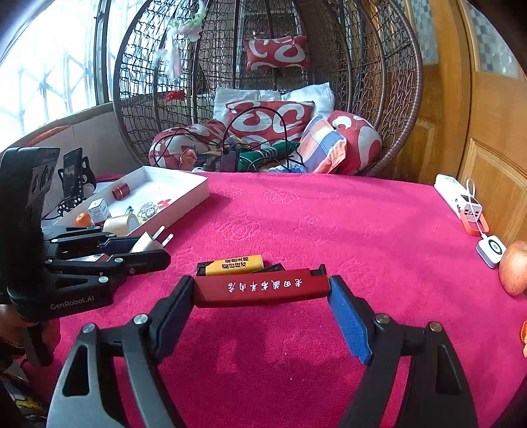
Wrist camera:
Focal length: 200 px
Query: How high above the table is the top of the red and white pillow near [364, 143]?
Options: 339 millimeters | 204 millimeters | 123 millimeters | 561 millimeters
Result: 123 millimeters
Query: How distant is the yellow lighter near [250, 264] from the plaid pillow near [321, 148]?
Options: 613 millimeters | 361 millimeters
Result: 361 millimeters
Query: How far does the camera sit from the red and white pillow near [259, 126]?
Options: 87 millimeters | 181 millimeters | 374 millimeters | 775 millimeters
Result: 775 millimeters
